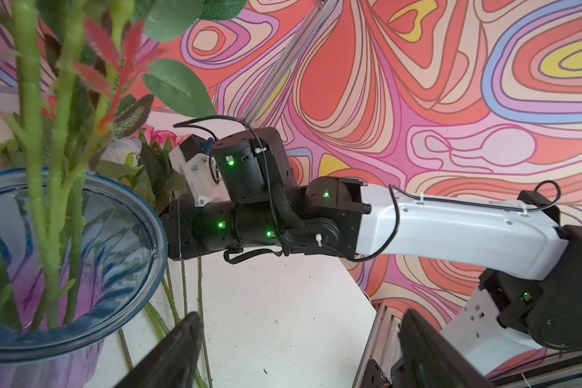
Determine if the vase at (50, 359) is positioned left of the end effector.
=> yes
